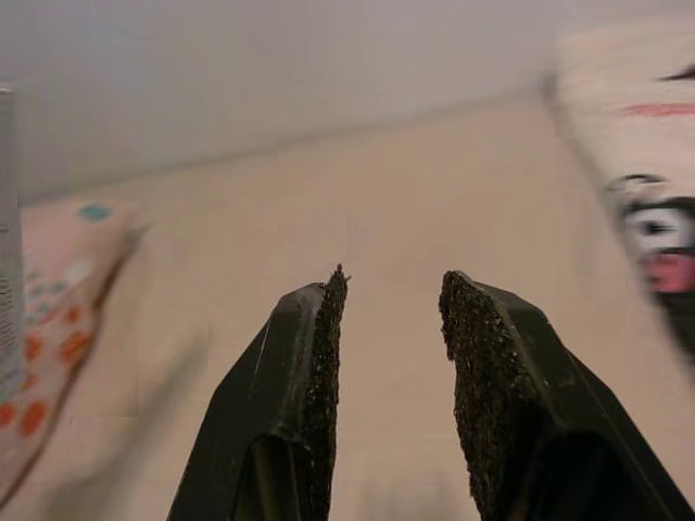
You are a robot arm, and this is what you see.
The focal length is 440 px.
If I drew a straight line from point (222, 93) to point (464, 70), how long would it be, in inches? It comes to 17.9 inches.
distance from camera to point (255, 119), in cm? Roughly 86.5 centimeters.
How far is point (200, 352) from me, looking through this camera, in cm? 52.6 centimeters, roughly.
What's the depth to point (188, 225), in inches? Maybe 30.2 inches.
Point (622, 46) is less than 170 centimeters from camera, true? Yes.
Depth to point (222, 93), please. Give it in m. Roughly 0.837 meters.
